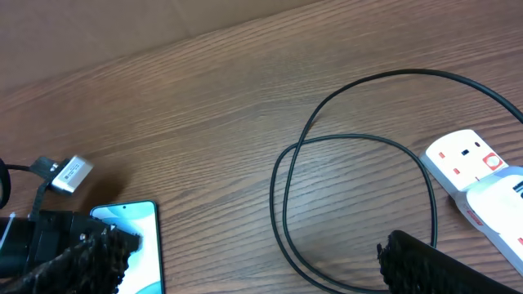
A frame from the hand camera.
How far in front of the tool tip does the phone sit along the tool axis, ignoring sideways offset?
That'd be 20.8 centimetres.
side-to-side offset of the phone from fingertips
About 16.9 centimetres to the left.
